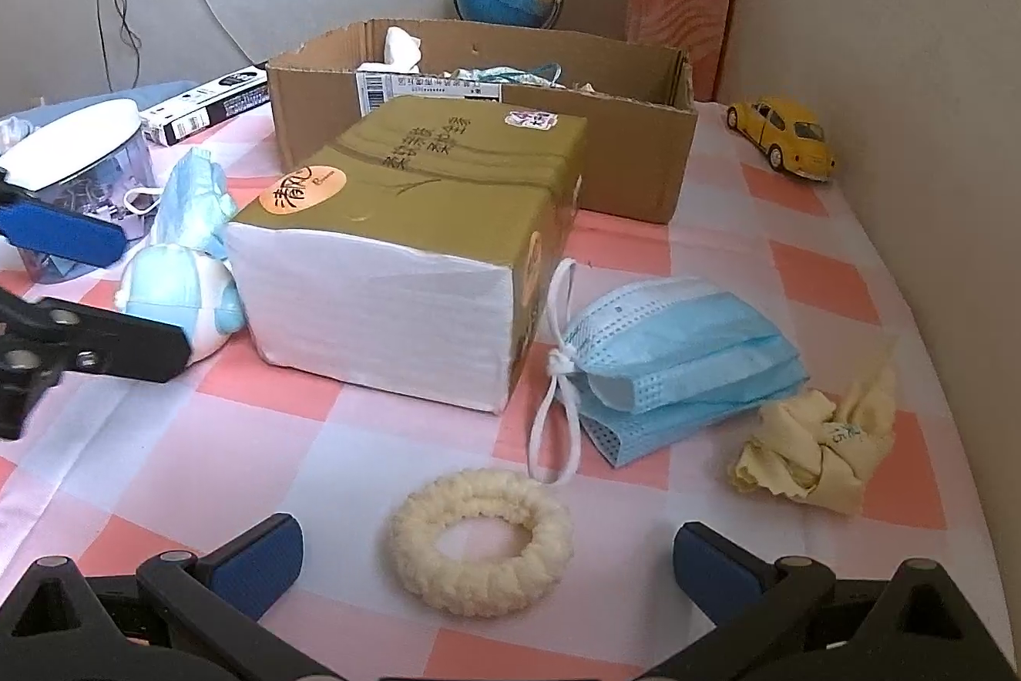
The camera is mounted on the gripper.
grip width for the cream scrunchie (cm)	5
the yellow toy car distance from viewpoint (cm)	34
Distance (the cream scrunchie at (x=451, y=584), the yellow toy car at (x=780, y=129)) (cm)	38
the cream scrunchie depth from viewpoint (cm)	14
